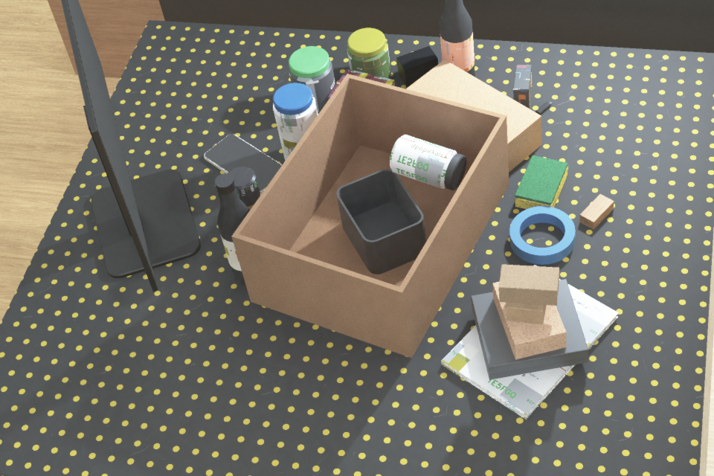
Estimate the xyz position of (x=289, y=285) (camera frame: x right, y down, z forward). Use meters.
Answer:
(-0.108, 0.076, 2.015)

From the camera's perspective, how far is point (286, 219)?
2.131 m

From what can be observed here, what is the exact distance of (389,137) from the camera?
226.4 cm

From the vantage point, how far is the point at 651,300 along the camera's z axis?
6.638 feet

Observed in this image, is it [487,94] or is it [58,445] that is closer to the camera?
[58,445]

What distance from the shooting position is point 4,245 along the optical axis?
319.6 centimetres

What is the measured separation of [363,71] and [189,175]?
15.07 inches

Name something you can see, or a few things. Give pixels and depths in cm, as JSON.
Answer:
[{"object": "jar", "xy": [313, 72], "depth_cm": 231.1}, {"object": "box", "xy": [529, 285], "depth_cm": 187.2}]

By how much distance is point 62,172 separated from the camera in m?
3.342

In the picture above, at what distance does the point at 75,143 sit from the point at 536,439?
1.923 meters

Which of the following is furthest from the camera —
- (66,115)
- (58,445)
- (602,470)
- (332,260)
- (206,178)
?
(66,115)

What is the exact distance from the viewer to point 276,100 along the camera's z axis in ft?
7.238

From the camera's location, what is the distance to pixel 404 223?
2182 millimetres

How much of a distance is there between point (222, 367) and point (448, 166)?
495 millimetres

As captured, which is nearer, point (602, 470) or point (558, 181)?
point (602, 470)

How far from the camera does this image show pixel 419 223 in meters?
2.070

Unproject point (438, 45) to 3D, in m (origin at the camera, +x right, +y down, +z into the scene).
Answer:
(0.160, -0.378, 2.479)

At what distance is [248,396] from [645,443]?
61.4 centimetres
